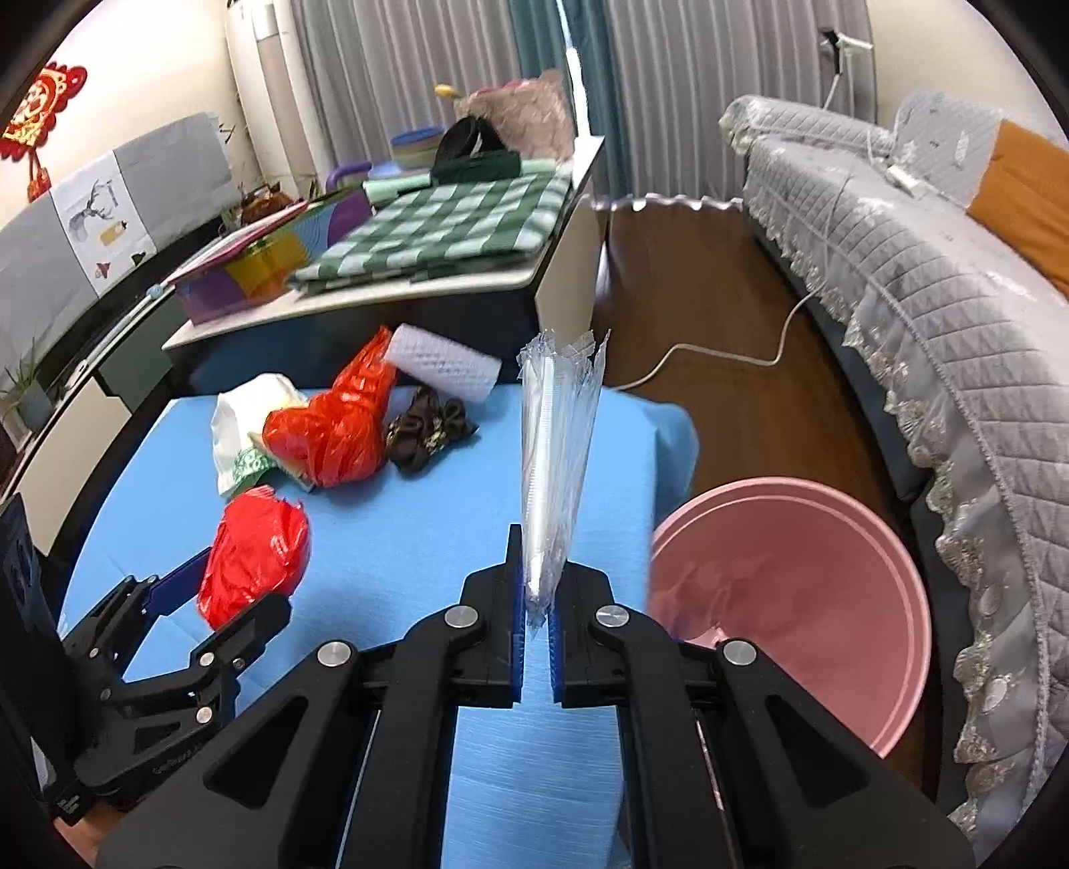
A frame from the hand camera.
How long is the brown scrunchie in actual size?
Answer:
7.1cm
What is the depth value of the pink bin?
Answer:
33.1cm
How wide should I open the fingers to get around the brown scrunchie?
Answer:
4.4cm
